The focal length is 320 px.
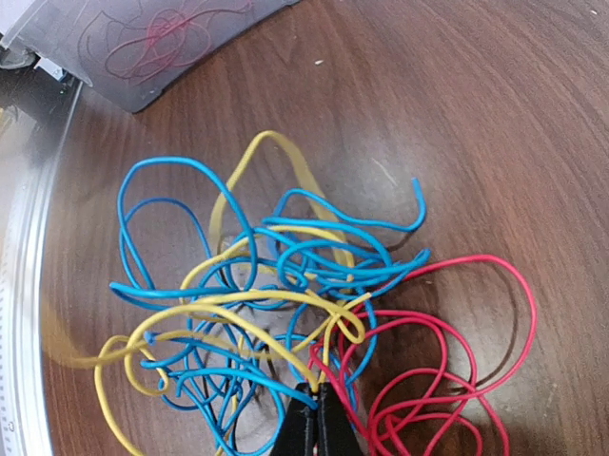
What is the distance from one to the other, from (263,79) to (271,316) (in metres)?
0.145

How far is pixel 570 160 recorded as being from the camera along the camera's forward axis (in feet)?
0.359

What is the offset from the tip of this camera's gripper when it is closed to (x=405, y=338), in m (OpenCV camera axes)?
(0.035, -0.012, 0.021)

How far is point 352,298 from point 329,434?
0.186 ft

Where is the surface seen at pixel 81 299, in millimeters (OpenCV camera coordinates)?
(-161, 52, 185)

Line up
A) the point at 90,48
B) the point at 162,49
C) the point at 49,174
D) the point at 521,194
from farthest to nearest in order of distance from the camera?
the point at 49,174 > the point at 162,49 > the point at 90,48 > the point at 521,194

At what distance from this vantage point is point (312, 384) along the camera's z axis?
0.090 meters

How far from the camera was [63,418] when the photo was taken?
15.8 cm

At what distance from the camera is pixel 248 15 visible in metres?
0.207

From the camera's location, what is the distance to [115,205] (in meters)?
0.202

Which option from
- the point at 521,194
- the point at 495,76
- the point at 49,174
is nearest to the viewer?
the point at 521,194

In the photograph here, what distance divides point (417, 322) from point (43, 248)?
0.313 m

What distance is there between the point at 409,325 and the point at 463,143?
83 mm

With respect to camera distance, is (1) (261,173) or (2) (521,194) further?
(1) (261,173)

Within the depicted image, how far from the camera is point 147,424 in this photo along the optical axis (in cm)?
13.6

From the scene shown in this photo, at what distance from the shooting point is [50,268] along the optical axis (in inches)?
8.46

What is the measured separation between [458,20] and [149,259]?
236mm

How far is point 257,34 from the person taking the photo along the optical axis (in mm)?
214

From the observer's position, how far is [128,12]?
15.8cm

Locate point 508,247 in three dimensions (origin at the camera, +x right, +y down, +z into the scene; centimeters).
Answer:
(7.8, 0.8, 11.0)

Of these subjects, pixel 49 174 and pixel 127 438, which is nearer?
pixel 127 438

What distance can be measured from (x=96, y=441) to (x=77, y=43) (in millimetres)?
261

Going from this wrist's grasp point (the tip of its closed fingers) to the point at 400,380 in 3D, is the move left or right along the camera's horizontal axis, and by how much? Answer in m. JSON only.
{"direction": "right", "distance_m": 0.032}

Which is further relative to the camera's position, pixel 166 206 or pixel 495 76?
pixel 166 206

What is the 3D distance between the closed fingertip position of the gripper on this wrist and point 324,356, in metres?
0.016

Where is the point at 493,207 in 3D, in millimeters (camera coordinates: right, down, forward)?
(75, -7, 117)

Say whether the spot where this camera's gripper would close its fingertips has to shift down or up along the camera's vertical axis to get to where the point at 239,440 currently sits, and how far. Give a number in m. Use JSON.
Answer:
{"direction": "down", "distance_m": 0.040}
